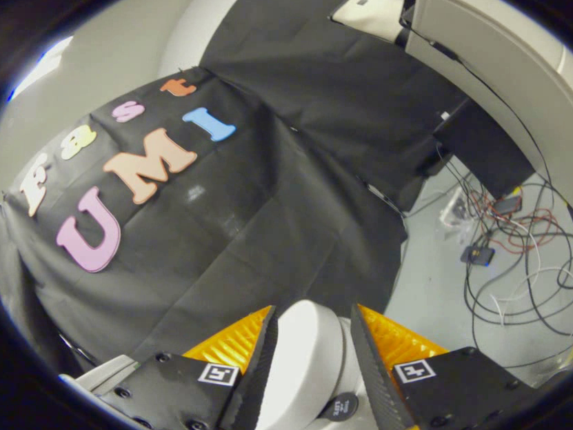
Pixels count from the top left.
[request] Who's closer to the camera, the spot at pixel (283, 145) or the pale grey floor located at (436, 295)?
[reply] Going with the pale grey floor located at (436, 295).
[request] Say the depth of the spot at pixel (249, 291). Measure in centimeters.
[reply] 74.2 centimeters from the camera.
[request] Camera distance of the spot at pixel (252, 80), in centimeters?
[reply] Close to 105.7 centimeters.
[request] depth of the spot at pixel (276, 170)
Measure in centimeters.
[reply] I'd say 102.7 centimeters.
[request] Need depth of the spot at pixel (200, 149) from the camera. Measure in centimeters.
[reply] Roughly 94.2 centimeters from the viewpoint.
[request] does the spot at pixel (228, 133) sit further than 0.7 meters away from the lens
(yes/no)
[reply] yes
